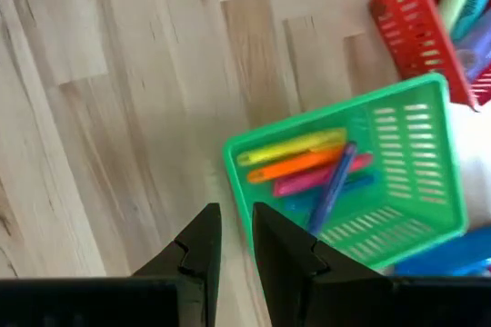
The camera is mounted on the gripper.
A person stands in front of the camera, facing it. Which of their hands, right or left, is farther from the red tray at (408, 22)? Right.
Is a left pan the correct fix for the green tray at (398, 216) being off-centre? No.
